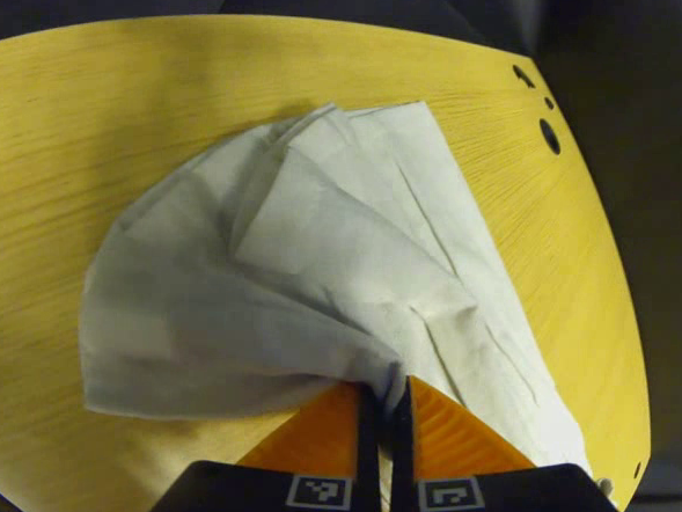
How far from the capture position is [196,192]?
0.129m

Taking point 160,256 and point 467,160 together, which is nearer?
point 160,256

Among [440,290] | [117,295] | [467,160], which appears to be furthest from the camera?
[467,160]

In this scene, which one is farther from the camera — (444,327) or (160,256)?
(444,327)

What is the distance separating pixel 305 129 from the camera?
0.500 feet

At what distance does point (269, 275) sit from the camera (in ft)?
0.437

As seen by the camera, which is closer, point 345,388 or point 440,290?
point 345,388

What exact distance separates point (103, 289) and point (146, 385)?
3.9 centimetres

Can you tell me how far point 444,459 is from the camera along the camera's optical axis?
8.0 centimetres

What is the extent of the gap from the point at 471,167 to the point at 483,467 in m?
0.236

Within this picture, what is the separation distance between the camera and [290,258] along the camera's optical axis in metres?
0.138

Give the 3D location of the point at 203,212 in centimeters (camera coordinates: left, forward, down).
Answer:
(5.1, 12.9, -1.7)

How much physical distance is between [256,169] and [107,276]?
7.4cm

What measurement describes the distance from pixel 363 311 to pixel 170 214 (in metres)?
0.086

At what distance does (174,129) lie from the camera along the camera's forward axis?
13.1 cm

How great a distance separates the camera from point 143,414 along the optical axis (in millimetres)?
107

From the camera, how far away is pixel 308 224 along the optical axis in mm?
142

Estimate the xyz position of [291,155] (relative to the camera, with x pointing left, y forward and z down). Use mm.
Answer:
(21, 144, -45)

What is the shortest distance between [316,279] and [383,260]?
0.105ft

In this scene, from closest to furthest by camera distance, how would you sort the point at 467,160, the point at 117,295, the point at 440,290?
the point at 117,295 < the point at 440,290 < the point at 467,160

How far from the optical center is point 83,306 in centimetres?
10.0

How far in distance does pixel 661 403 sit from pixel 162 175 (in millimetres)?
765

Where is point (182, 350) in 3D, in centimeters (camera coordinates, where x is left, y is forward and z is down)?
(5.4, 11.5, 3.7)
